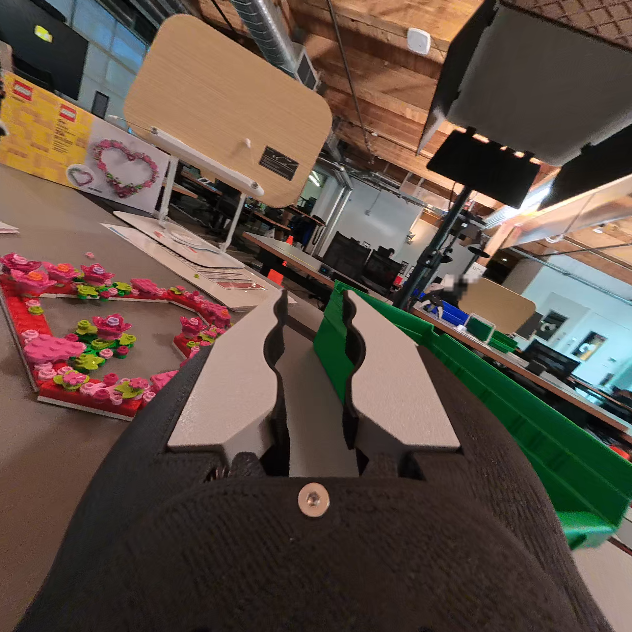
| distance between the long green plastic bin at (513, 393) and point (176, 402) (m) | 0.38 |
| greater camera distance (the yellow-and-white cardboard set box at (68, 147), the long green plastic bin at (513, 393)) | yellow-and-white cardboard set box |
| depth at point (231, 212) (m) | 4.24 |
| farther from viewpoint point (176, 402) vs point (408, 99) | point (408, 99) |
| far object point (564, 207) vs point (376, 100) | point (376, 100) |
| distance from camera to point (10, 304) (m) | 0.19 |
| depth reading for point (404, 117) (m) | 4.91 |
